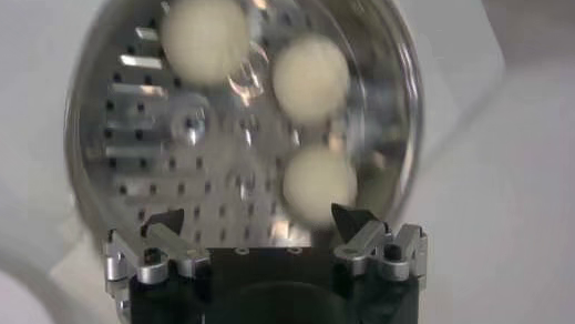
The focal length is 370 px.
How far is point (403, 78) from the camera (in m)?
0.330
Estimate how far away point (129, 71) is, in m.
0.298
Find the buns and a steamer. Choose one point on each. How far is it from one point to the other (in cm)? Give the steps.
Buns: at (204, 36), depth ≈ 27.6 cm
Steamer: at (141, 142), depth ≈ 30.8 cm
Offset across the image ≈ 9.9 cm
Depth offset = 30.8 - 27.6 = 3.2 cm
Total distance = sqrt(offset across the image^2 + depth offset^2) = sqrt(9.9^2 + 3.2^2) = 10.4 cm
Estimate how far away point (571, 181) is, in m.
0.477
